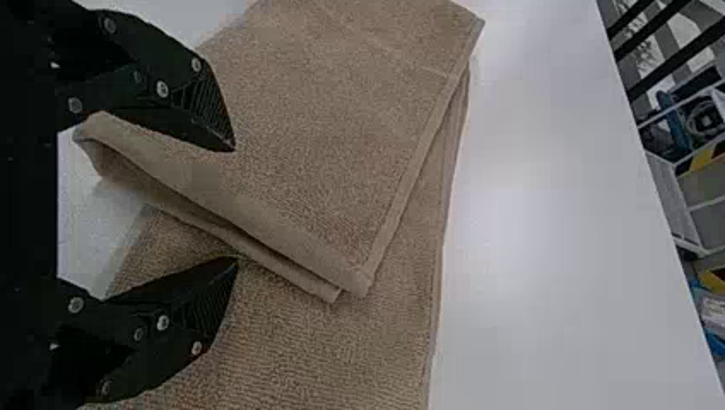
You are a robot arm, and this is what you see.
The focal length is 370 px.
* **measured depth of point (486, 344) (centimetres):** 23
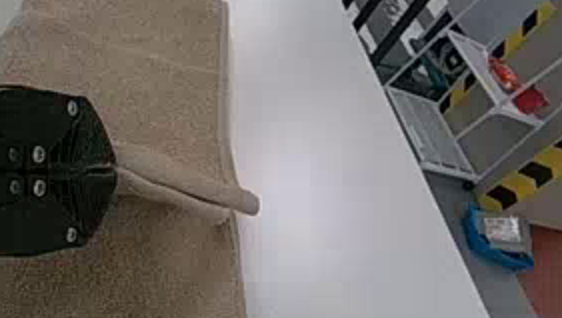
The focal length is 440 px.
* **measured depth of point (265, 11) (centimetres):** 55
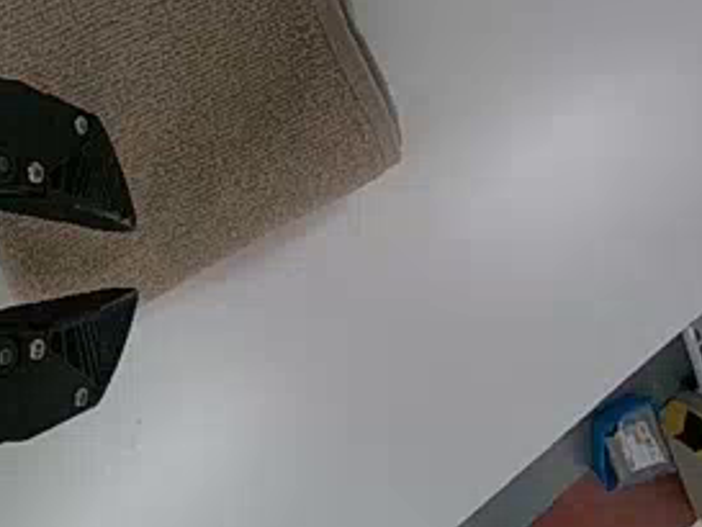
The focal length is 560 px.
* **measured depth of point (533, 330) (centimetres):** 39
